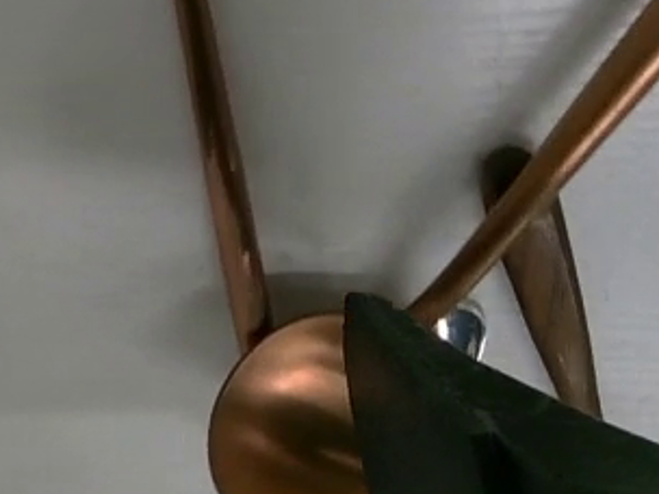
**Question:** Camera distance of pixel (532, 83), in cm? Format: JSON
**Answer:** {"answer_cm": 14.1}

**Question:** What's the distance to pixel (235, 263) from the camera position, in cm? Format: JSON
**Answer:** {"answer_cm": 16.0}

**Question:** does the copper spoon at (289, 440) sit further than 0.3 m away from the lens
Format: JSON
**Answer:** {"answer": false}

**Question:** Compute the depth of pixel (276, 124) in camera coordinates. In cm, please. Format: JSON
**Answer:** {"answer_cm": 14.6}

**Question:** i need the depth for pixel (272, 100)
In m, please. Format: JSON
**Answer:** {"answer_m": 0.143}

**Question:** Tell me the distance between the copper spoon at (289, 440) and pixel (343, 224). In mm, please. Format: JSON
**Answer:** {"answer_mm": 42}

